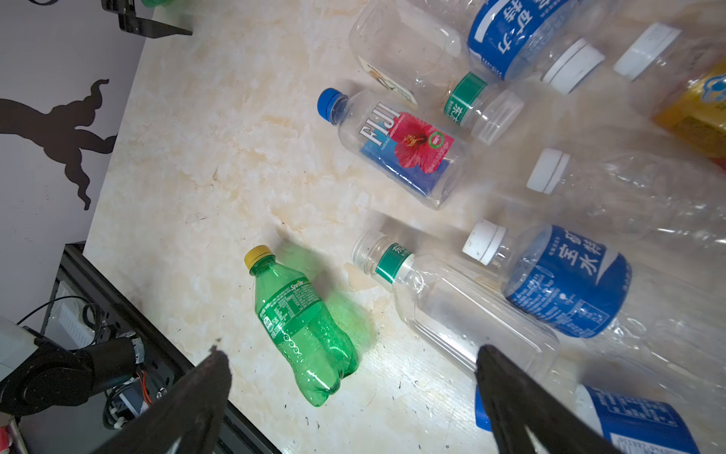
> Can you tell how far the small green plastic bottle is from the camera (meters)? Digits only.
0.235
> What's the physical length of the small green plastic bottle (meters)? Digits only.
0.158
